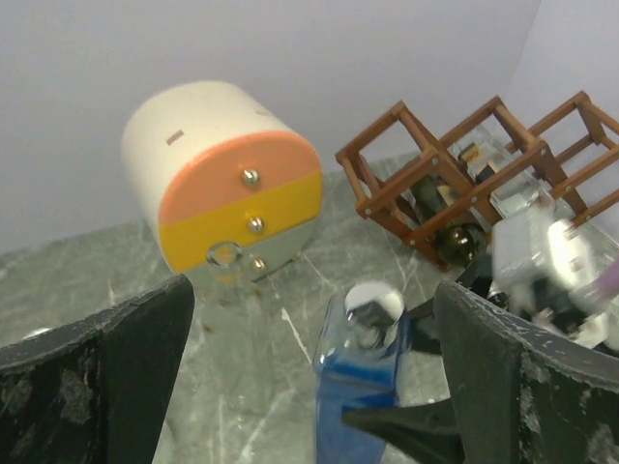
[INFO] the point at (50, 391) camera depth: 0.076 metres
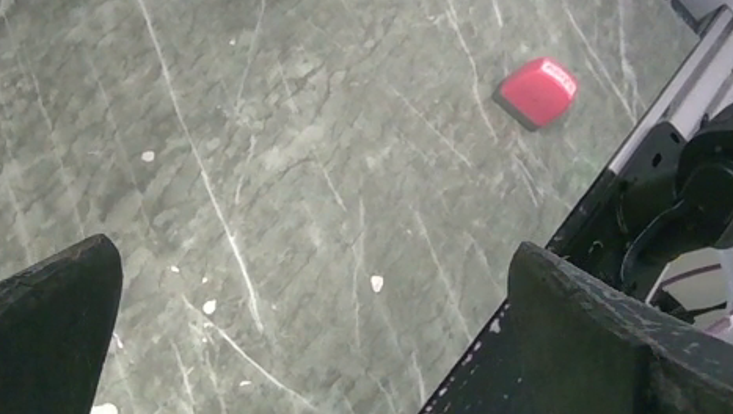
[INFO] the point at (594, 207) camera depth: 0.524 metres
